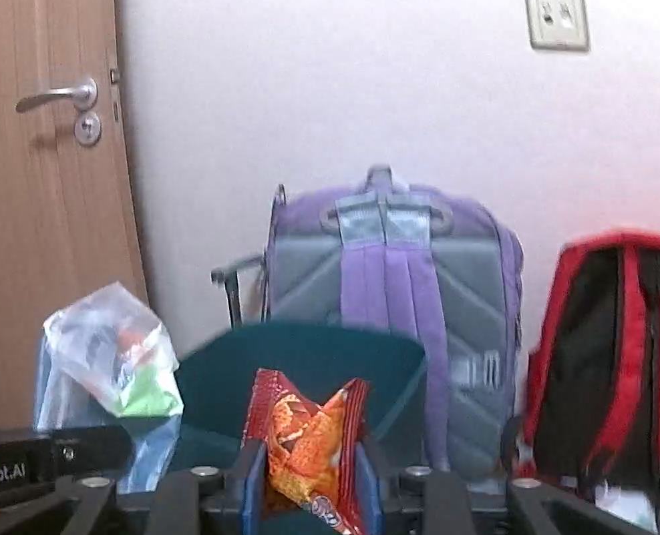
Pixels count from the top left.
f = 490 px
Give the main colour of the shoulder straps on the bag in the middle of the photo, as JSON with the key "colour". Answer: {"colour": "purple"}
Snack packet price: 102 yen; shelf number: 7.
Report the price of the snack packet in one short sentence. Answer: The snack packet costs 102 yen.
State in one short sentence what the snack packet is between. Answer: The snack packet is between the gripper's fingers.
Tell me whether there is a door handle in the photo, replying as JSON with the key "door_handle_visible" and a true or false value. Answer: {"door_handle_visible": true}
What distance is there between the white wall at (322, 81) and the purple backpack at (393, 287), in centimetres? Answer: About 36.0 cm.
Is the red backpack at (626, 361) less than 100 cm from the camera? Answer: yes
